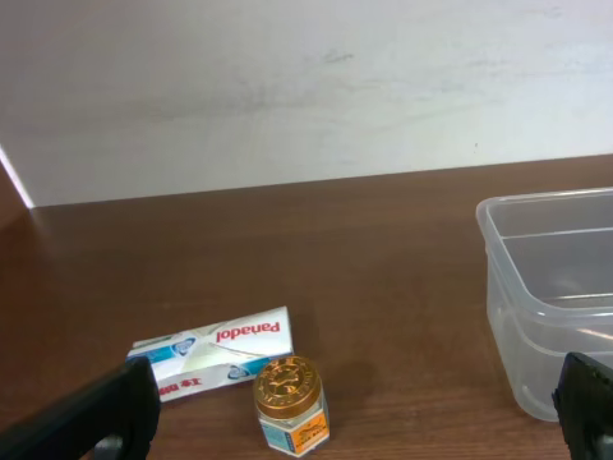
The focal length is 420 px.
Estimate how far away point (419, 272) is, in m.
0.407
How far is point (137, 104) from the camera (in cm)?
58.2
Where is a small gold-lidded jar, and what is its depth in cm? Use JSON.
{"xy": [287, 387], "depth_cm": 23.9}
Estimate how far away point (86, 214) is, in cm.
62.1
